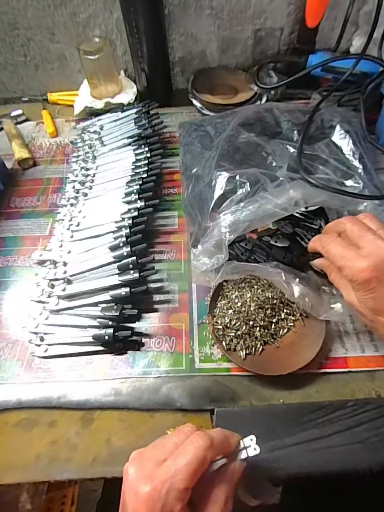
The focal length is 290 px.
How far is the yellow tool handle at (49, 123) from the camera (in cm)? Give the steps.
Edge pixels: (43, 109), (54, 138)
Physical span: about 5.6 cm
Span in the image = sqrt((54 - 43)^2 + (138 - 109)^2) = 31 px
Depth = focal length * physical span / span in the image = 290 * 5.6 / 31 = 52.4 cm
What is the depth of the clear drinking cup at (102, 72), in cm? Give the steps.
Edge pixels: (92, 37), (108, 98)
Physical span: about 11.3 cm
Span in the image = sqrt((108 - 92)^2 + (98 - 37)^2) = 63 px
Depth = focal length * physical span / span in the image = 290 * 11.3 / 63 = 52.0 cm
